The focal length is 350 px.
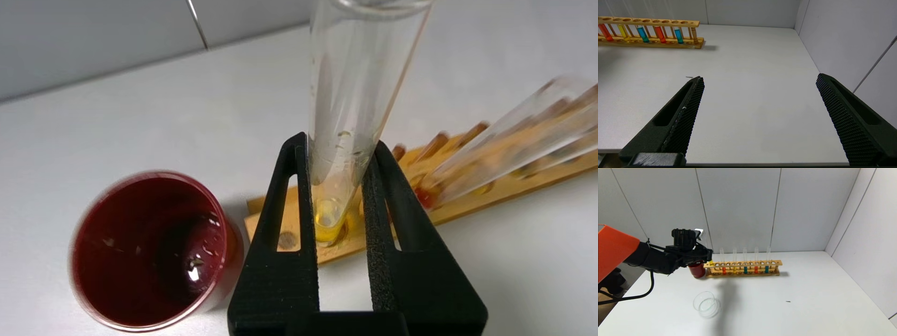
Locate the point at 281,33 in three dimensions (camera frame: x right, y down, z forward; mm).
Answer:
(-17, -135, 341)

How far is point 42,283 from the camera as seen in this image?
0.271 metres

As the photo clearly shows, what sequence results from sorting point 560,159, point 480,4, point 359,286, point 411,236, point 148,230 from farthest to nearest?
1. point 480,4
2. point 359,286
3. point 148,230
4. point 560,159
5. point 411,236

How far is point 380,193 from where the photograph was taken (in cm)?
10.1

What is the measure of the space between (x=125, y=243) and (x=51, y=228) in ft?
0.383

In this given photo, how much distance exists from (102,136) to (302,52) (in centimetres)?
19.9

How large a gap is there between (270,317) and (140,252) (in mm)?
190

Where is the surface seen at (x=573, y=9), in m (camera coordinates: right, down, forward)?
(0.285, -0.164, 0.345)

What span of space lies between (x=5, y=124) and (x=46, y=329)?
18.9cm

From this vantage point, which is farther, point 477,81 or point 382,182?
point 477,81

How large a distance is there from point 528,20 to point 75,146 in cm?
45.4

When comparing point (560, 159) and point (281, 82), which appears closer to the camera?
point (560, 159)

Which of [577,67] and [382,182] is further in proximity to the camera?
[577,67]

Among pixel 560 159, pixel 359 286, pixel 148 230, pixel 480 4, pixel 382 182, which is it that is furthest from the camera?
pixel 480 4

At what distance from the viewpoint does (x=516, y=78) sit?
1.046 feet

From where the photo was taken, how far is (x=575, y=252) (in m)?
0.266

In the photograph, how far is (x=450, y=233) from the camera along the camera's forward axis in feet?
0.898

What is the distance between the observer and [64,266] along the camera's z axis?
275 mm

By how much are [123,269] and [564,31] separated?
1.445 ft

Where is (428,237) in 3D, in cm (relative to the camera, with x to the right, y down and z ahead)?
(3.2, 1.7, 8.4)

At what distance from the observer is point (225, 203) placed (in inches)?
11.28

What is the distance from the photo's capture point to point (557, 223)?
274mm

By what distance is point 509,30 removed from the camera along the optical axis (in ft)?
1.105
